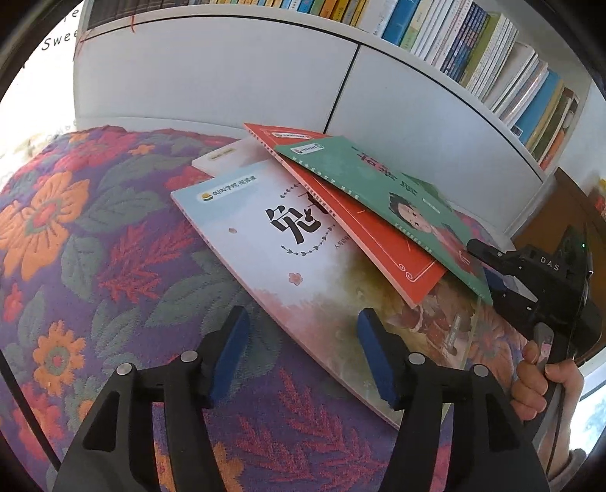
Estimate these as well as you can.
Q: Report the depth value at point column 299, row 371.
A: 10.9 centimeters
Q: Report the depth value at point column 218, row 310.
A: 11.8 centimeters
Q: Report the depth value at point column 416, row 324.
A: 13.3 centimeters
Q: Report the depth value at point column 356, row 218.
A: 15.9 centimeters
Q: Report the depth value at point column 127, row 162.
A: 16.6 centimeters
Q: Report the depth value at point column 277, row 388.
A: 10.0 centimeters
